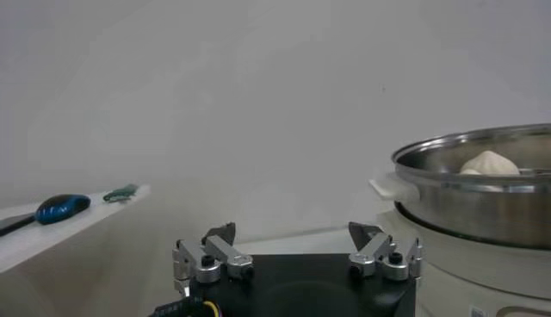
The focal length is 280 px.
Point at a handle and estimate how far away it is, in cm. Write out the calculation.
Location: (393, 189)
Edge pixels: (372, 187), (416, 187)
Apparent span = 416 − 372 = 44 px
Real span ≈ 5.6 cm
Distance from the camera = focal length × real span / apparent span = 280 × 5.6 / 44 = 35.6 cm
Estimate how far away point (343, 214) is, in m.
0.72
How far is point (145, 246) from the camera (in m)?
0.76
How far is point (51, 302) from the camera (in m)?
0.81
